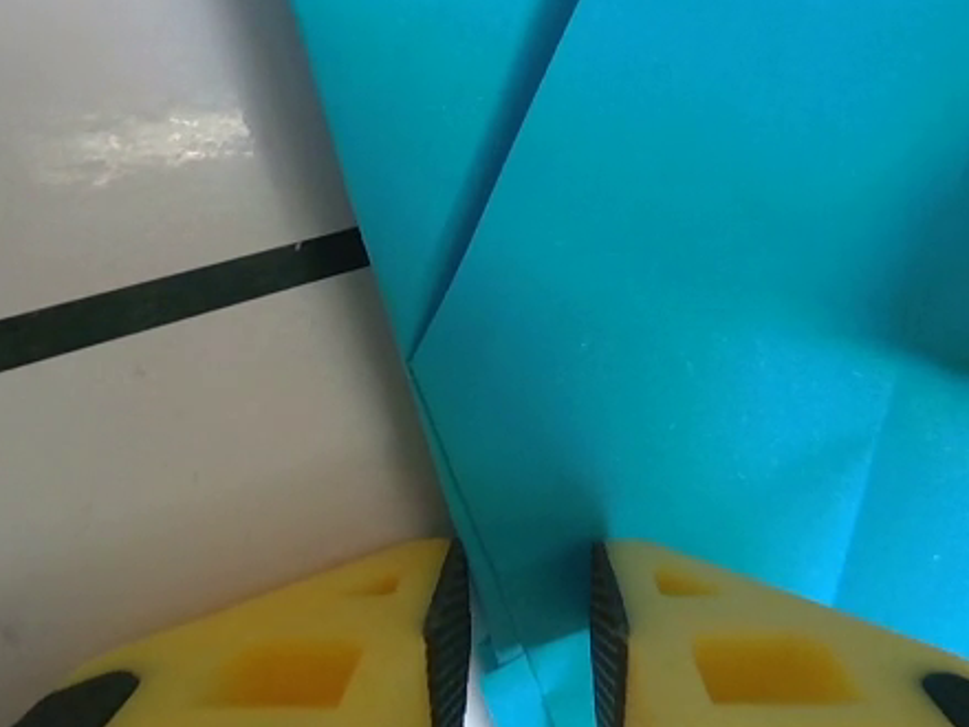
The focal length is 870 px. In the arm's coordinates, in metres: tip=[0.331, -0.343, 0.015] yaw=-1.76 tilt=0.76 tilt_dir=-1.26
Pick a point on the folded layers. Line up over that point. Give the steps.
Folded layers: at (741, 168)
Spot straight below the gripper: (524, 575)
Offset right in the image ≈ 0.026 m
Offset up in the image ≈ 0.044 m
Image right, in the arm's axes = (cos(yaw), sin(yaw)) = (cos(-1.76), sin(-1.76)) = (-0.188, -0.982)
Image up, in the arm's axes = (-sin(yaw), cos(yaw)) = (0.982, -0.188)
Move = offset right × image right + offset up × image up = 0.026 × (-0.188, -0.982) + 0.044 × (0.982, -0.188) = (0.038, -0.034) m
New position = tip + move = (0.331, -0.343) + (0.038, -0.034) = (0.369, -0.377) m
Distance to move = √(0.038² + (-0.034)²) = 0.051 m
Lined up before moving (within 0.02 m)? 0.051 ≥ 0.02, so no
